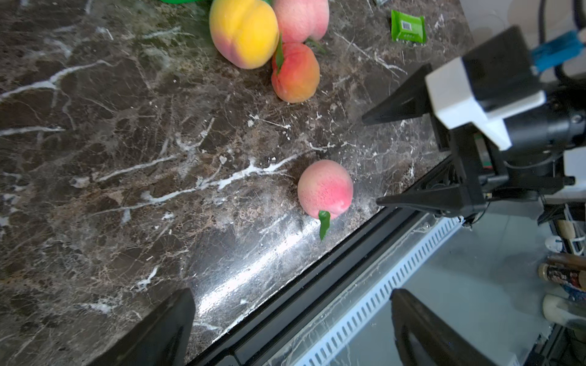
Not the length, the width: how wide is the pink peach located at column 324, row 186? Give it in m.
roughly 0.071m
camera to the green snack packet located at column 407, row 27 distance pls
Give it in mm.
roughly 401mm
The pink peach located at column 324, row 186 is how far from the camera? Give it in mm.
roughly 252mm
